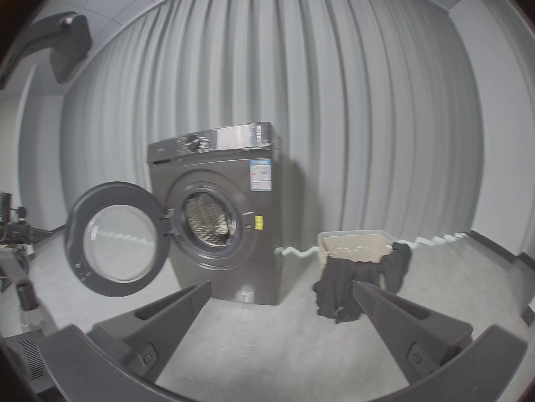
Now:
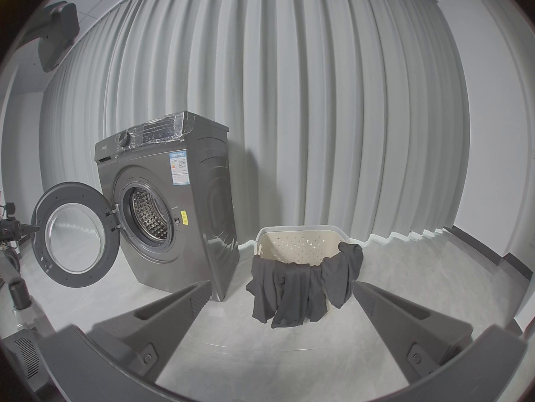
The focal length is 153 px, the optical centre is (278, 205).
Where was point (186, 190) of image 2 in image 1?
[266, 196]
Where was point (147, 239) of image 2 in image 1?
[202, 245]
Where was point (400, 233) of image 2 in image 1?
[425, 238]
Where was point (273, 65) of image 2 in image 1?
[315, 81]
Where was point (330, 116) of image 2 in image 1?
[368, 131]
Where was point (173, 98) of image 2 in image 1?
[219, 106]
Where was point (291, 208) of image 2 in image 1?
[332, 215]
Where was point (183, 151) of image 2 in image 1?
[267, 159]
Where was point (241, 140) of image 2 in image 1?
[287, 150]
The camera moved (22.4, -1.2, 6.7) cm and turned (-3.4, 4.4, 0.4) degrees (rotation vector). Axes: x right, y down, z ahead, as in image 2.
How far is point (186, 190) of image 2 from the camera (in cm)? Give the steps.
In image 1: (266, 196)
Lens distortion: too large to triangulate
Depth by eye ≈ 47.0 cm
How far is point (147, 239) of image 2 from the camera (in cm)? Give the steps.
In image 1: (202, 245)
Lens distortion: too large to triangulate
Depth by eye ≈ 61.3 cm
